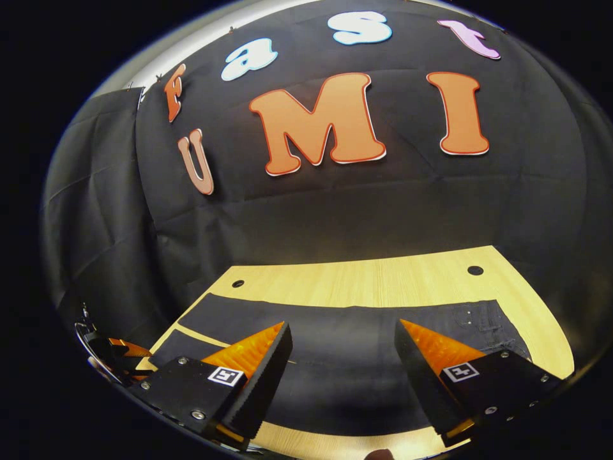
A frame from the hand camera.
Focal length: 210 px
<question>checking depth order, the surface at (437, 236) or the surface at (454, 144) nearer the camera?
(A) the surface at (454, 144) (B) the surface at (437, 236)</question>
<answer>A</answer>
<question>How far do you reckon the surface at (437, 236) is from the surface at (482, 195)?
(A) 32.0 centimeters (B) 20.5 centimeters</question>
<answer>B</answer>
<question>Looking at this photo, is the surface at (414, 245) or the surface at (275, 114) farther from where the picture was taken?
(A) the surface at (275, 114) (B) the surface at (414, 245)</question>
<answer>B</answer>
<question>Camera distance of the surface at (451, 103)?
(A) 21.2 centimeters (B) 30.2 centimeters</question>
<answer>B</answer>
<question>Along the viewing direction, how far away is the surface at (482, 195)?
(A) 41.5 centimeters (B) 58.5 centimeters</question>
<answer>A</answer>
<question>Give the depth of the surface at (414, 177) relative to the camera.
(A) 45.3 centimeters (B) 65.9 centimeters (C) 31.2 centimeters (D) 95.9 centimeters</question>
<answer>A</answer>
